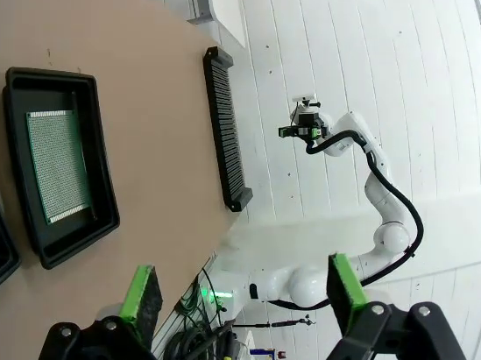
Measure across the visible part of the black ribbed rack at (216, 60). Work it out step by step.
Real span: about 47.4 cm
Edges: (215, 47), (239, 211)
Span in pixels = sqrt((239 - 215)^2 + (211 - 47)^2) = 166 px
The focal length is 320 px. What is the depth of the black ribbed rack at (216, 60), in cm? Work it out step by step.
Depth = focal length * real span / span in pixels = 320 * 47.4 / 166 = 91.4 cm
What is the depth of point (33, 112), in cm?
27.3
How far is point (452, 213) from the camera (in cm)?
189.1
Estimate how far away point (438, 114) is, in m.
1.865
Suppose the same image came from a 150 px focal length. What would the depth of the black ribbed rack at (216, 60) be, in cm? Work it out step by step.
Depth = focal length * real span / span in pixels = 150 * 47.4 / 166 = 42.8 cm
